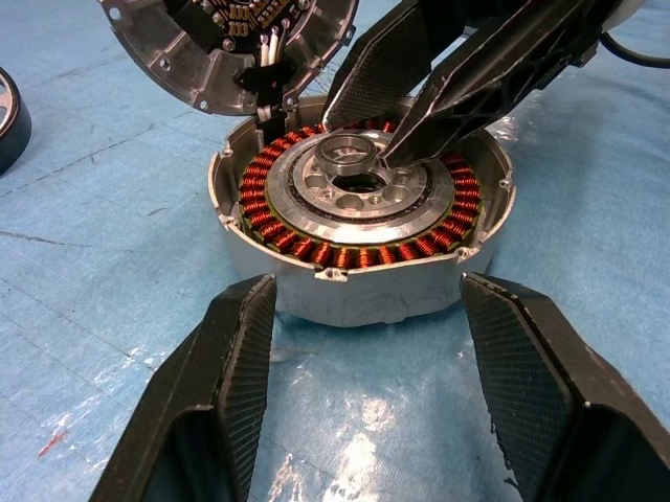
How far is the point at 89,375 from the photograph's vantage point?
11.5 cm

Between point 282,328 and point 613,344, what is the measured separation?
0.10 m

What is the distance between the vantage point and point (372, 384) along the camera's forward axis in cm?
11.4

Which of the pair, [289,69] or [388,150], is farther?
[289,69]

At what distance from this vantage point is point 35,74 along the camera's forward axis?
0.24 metres

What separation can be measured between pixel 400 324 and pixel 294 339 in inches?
1.29

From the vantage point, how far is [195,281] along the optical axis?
139 millimetres

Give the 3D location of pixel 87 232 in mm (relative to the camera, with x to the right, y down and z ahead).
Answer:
(-94, -8, 154)

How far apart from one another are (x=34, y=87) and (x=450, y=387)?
27.3cm

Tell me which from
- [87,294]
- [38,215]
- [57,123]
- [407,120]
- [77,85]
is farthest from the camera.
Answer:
[77,85]

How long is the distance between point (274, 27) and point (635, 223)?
15.4 centimetres

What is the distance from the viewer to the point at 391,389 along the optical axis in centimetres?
11.3

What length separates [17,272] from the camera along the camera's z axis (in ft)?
0.46

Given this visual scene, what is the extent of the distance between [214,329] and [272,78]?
3.96 inches

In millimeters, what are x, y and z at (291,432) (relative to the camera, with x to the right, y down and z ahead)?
(-11, 46, 106)

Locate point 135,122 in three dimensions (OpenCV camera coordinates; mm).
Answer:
(-102, -67, 208)

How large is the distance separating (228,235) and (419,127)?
2.43 inches

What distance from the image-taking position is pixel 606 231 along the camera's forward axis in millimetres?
155

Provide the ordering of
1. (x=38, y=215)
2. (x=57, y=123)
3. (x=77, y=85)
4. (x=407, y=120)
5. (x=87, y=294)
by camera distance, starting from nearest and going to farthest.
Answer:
1. (x=407, y=120)
2. (x=87, y=294)
3. (x=38, y=215)
4. (x=57, y=123)
5. (x=77, y=85)

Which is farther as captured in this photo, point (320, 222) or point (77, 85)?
point (77, 85)

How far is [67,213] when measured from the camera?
0.16 meters

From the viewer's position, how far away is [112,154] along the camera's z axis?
0.19 m
